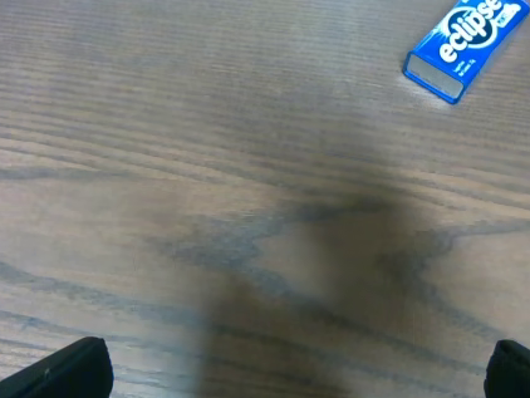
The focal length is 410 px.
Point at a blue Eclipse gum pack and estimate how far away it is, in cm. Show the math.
Position in the image: (445, 63)
Opposite edges: (443, 20), (488, 57)
Size in pixels = √((488 - 443)² + (57 - 20)²) = 58 px
Actual size ≈ 3.4 cm
Depth = focal length × actual size / size in pixels = 410 × 3.4 / 58 = 24.0 cm
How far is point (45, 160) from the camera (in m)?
0.228
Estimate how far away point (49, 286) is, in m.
0.202
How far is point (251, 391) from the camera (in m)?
0.185
